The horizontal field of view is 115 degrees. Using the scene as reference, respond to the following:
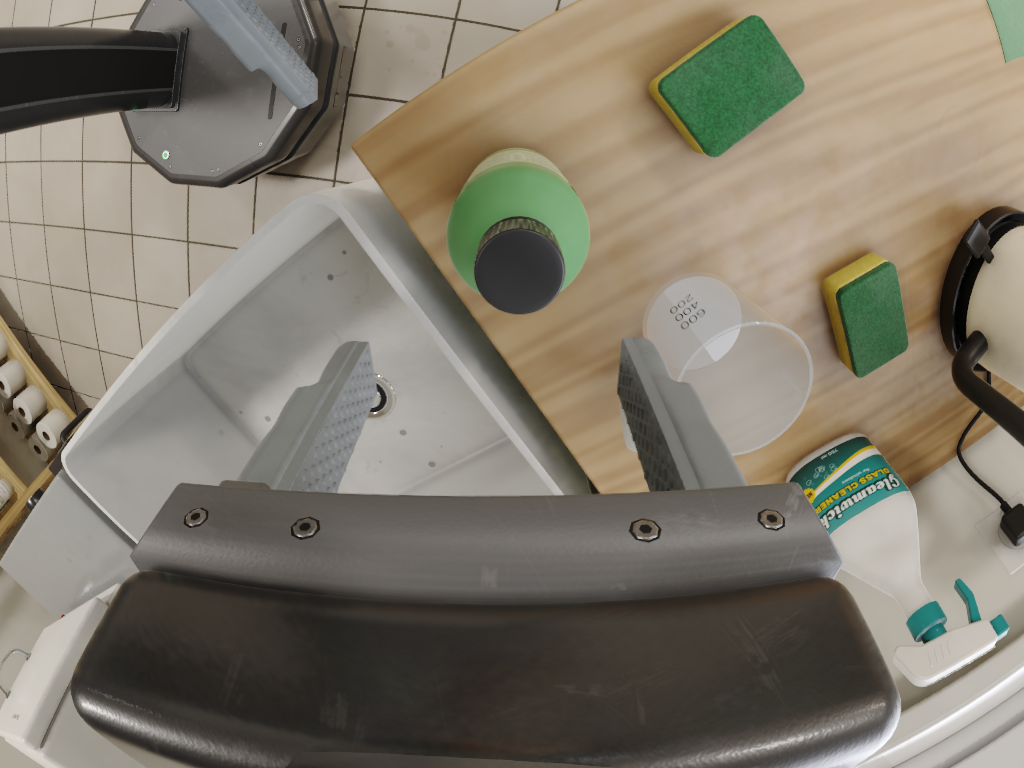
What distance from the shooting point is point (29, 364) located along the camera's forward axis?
4.081 feet

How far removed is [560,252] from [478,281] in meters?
0.032

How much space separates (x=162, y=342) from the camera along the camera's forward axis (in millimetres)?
425

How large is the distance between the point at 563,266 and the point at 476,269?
3.2 cm

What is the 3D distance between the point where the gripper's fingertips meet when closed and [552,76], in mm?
247

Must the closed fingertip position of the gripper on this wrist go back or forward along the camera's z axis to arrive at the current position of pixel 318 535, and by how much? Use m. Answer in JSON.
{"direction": "back", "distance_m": 0.094}

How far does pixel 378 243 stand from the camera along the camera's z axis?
37.7 cm

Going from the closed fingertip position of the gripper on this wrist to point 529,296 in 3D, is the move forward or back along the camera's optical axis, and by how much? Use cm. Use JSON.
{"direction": "forward", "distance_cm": 2.5}

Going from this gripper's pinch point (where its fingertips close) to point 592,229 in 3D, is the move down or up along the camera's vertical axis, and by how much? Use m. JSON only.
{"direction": "up", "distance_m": 0.107}

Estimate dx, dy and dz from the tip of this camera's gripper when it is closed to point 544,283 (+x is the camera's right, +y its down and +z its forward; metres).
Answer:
(0.017, -0.031, 0.022)

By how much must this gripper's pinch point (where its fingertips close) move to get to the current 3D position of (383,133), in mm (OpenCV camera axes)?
(-85, -170, 157)

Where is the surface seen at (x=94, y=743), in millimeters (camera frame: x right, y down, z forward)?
(-586, 504, 413)

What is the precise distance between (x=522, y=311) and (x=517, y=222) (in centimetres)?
3.4

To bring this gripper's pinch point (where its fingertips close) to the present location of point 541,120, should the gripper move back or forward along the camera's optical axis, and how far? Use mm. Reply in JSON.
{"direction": "forward", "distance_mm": 154}

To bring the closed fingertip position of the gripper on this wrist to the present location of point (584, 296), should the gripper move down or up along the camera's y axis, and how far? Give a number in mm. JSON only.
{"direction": "up", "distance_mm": 61}

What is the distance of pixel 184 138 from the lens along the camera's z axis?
821 millimetres

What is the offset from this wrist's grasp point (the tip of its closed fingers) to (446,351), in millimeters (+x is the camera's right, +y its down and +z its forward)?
(-47, -20, 245)

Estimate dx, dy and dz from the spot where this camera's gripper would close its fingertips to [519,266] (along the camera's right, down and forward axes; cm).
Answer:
(0.8, -3.7, 1.9)

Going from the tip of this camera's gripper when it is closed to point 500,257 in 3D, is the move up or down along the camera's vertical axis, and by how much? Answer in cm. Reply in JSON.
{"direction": "up", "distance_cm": 4.0}

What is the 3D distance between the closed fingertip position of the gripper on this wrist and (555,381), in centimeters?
26.2
